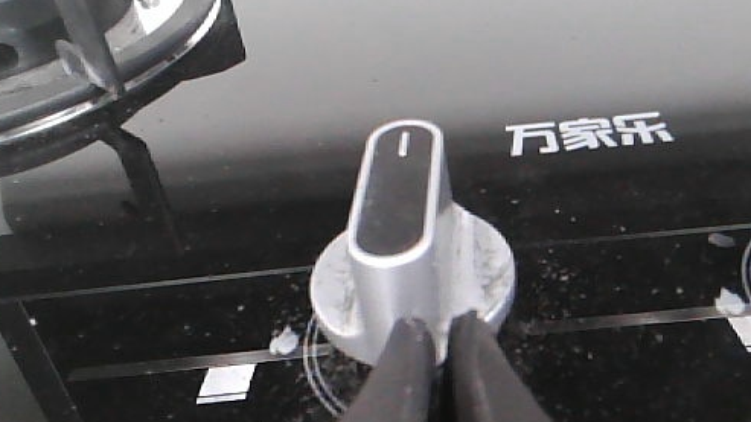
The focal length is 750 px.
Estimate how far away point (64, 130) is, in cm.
26.4
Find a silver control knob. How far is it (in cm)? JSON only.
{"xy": [415, 256], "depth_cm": 13.5}
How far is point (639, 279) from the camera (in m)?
0.180
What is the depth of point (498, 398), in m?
0.088
